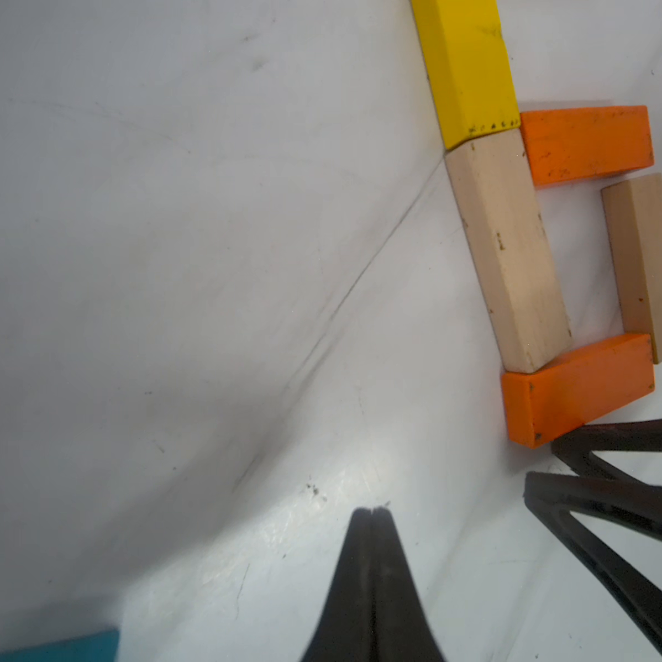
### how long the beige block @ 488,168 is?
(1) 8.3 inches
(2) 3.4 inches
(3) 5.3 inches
2

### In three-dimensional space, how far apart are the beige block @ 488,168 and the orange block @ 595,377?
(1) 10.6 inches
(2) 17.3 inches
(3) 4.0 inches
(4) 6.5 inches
3

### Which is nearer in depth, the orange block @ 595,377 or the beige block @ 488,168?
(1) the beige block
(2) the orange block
1

